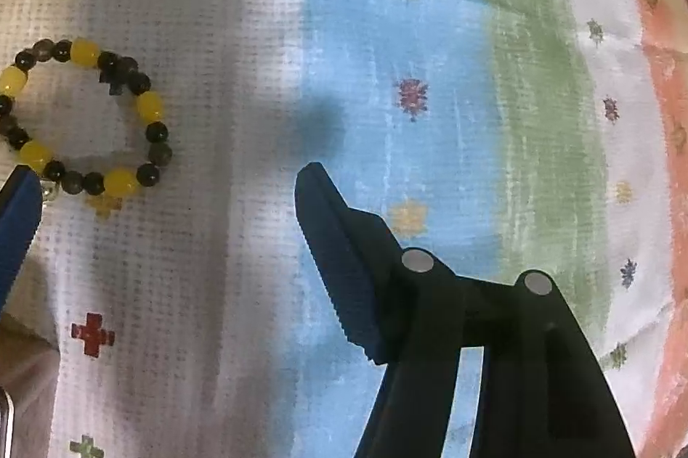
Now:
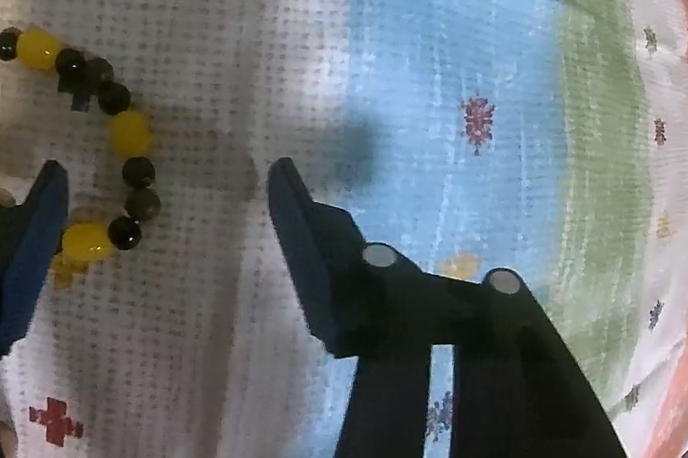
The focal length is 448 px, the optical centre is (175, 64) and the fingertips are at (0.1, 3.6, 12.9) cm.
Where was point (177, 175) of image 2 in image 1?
[182, 135]
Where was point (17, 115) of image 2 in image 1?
[69, 99]
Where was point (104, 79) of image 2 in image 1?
[131, 72]
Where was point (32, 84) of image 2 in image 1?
[80, 78]
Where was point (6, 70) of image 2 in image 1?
[61, 69]
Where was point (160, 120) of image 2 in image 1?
[169, 98]
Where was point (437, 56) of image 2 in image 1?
[372, 48]
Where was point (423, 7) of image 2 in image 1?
[359, 14]
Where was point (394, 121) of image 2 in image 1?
[340, 96]
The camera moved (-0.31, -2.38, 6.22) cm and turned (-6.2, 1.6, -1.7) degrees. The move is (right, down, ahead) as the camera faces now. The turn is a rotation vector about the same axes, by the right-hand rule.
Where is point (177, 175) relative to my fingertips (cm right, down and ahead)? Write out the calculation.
In image 1: (182, 135)
Lens distortion: small
With the camera's turn undone = (182, 135) rotated by (6.2, -1.6, 1.7) degrees = (168, 86)
Disparity in y = 86 − 175 = -89 px
Pixels from centre = 86 − 64 = 22 px
Depth = (focal length × move down − pixels from centre × move ahead) ÷ disparity = (448 × (-2.38) − 22 × 6.22) ÷ (-89) = (-1066.24 − 136.84) ÷ (-89) = -1203.08 ÷ (-89) = 13.5 cm
Right of the camera = (x − centre x) × depth ÷ focal length = (177 − 175) × 13.5 ÷ 448 = 0.1 cm
Down from the camera = (y − centre y) × depth ÷ focal length = (175 − 64) × 13.5 ÷ 448 = 3.3 cm
Offset = (right, down, depth) − fingertips = (0.1, 3.3, 13.5) − (0.1, 3.6, 12.9) = (0.0, -0.3, 0.6) cm
Would the fingertips close on that exact spot? maybe
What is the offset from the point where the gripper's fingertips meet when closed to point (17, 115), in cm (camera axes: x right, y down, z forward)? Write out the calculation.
In image 1: (69, 99)
Lens distortion: small
With the camera's turn undone = (69, 99) rotated by (6.2, -1.6, 1.7) degrees = (56, 47)
Disparity in y = 47 − 115 = -68 px
Pixels from centre = 47 − 64 = -17 px
Depth = (focal length × move down − pixels from centre × move ahead) ÷ disparity = (448 × (-2.38) − (-17) × 6.22) ÷ (-68) = (-1066.24 − (-105.74)) ÷ (-68) = -960.5 ÷ (-68) = 14.1 cm
Right of the camera ≈ -5.2 cm
Down from the camera ≈ 1.7 cm
Offset = (right, down, depth) − fingertips = (-5.2, 1.7, 14.1) − (0.1, 3.6, 12.9) = (-5.3, -1.9, 1.2) cm
Would the fingertips close on that exact spot? no
